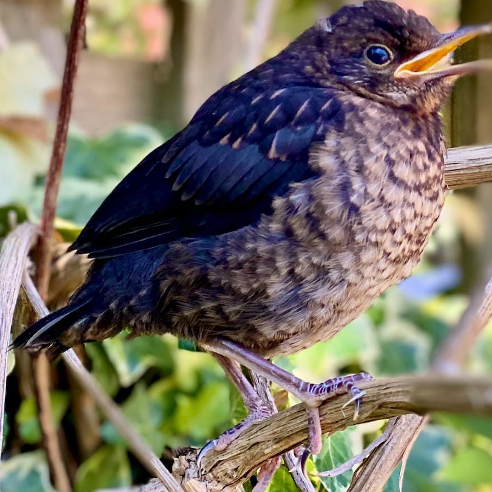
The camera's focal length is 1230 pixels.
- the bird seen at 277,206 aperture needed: 7.4 cm
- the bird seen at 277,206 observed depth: 34.6 cm
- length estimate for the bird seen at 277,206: 15.6 cm
